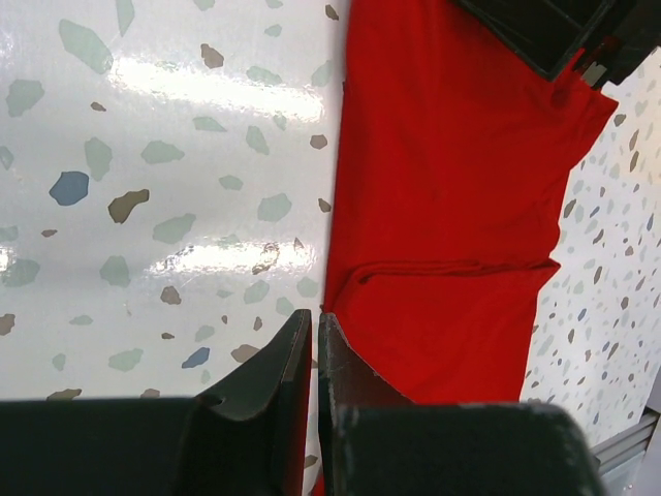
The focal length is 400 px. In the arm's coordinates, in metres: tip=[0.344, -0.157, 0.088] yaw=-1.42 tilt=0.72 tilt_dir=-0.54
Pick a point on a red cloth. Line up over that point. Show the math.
Red cloth: pixel (462, 145)
Spot straight below the gripper: (247, 257)
Offset right in the picture ≈ 0.144 m
Offset up in the picture ≈ 0.056 m
Picture right, in the arm's axes = (cos(yaw), sin(yaw)) = (cos(-1.42), sin(-1.42)) = (0.150, -0.989)
Picture up, in the arm's axes = (-sin(yaw), cos(yaw)) = (0.989, 0.150)
Move = offset right × picture right + offset up × picture up = 0.144 × (0.150, -0.989) + 0.056 × (0.989, 0.150) = (0.077, -0.134) m
Target = tip + move = (0.344, -0.157) + (0.077, -0.134) = (0.421, -0.291) m
Distance to move = √(0.077² + (-0.134)²) = 0.155 m
Lined up to begin with (within 0.02 m)? 0.155 ≥ 0.02, so no
